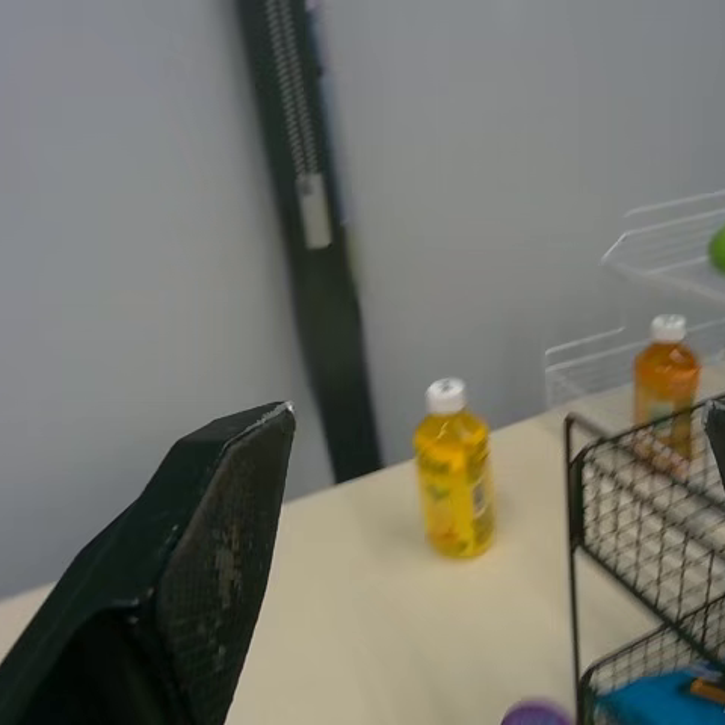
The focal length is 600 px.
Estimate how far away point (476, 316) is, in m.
0.812
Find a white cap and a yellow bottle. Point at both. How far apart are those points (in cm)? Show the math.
White cap: pixel (446, 393), depth ≈ 46.6 cm
Yellow bottle: pixel (456, 491), depth ≈ 47.8 cm
Offset across the image ≈ 8.0 cm
Depth offset = 47.8 − 46.6 = 1.2 cm
Distance = √(offset across the image² + depth offset²) = √(8.0² + 1.2²) = 8.1 cm
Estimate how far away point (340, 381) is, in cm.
73.6
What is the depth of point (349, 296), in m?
0.703
